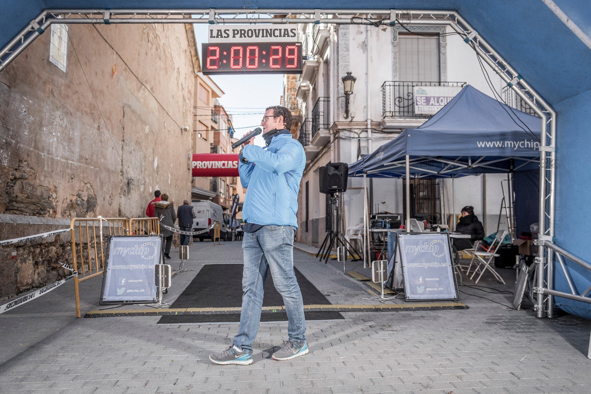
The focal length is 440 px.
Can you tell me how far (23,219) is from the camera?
6262 mm

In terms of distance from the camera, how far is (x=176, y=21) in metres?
5.07

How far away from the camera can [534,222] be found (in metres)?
10.5

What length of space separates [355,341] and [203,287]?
3.58 m

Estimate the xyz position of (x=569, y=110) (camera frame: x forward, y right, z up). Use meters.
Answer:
(4.89, 3.04, 0.95)

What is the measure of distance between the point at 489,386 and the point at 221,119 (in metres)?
44.9

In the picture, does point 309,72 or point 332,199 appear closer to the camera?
point 332,199

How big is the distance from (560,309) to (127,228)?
7.21 m

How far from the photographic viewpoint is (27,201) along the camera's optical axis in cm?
649

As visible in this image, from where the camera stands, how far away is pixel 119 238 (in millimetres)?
5582

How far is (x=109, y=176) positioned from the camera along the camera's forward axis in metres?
10.2

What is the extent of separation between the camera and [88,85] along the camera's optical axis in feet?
28.8

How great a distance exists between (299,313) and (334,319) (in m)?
1.55

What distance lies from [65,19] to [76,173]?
152 inches

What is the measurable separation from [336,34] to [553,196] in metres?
10.7

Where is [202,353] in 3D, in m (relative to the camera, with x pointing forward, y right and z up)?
(3.60, -0.76, -1.28)

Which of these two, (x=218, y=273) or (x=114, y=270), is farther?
(x=218, y=273)

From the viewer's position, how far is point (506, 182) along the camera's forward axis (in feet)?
46.0

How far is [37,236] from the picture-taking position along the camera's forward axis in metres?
4.30

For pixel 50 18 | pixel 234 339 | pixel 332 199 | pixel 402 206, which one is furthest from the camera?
pixel 402 206

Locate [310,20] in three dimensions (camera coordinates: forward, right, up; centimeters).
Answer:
(515, 18, 206)

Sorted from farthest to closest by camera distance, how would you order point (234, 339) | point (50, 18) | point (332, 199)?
1. point (332, 199)
2. point (50, 18)
3. point (234, 339)
